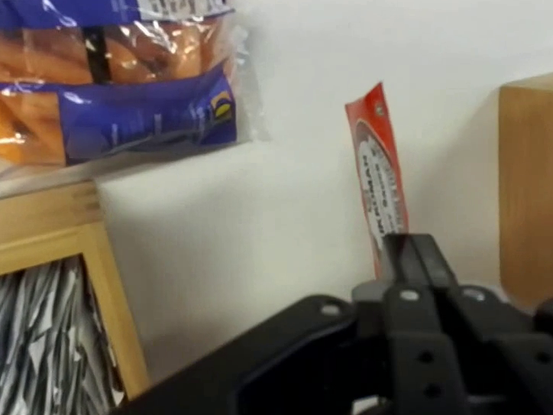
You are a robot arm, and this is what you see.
the depth at the point at [320, 110]?
Answer:
25 cm
At what distance from the camera does the purple-and-orange bag at [147, 111] appear?
Answer:
20 cm
Checking: how far is the point at [222, 118] from my camera right now?
Answer:
22 cm
whether the point at [254, 345] is farther from the viewer than the point at [180, 350]
(Y/N)
Answer:
N
Quick one: depth of the point at [434, 351]?
Answer:
10 cm
